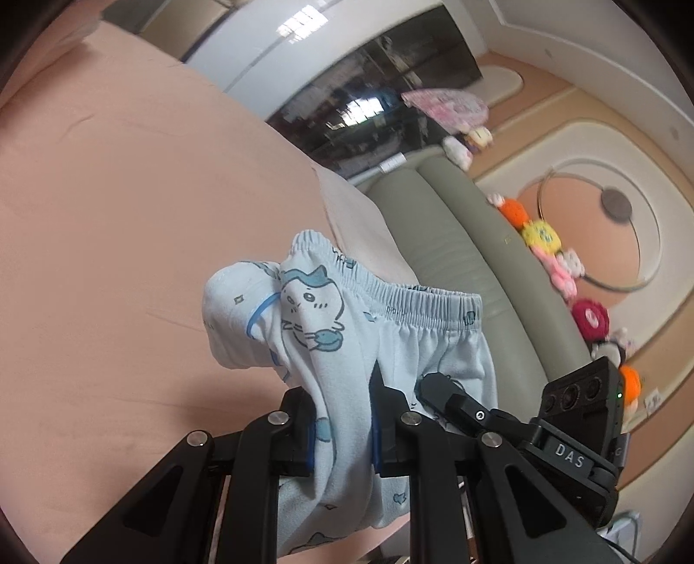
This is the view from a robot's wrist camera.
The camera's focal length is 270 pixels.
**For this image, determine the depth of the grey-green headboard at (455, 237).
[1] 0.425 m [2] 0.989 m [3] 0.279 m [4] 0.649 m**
2

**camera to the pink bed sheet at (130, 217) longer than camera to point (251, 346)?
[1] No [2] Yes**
2

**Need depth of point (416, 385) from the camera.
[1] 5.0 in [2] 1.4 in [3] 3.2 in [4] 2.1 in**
1

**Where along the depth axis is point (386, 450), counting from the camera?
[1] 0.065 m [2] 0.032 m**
1

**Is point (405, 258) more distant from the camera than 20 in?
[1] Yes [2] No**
1

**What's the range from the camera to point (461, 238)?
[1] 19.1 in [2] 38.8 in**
2

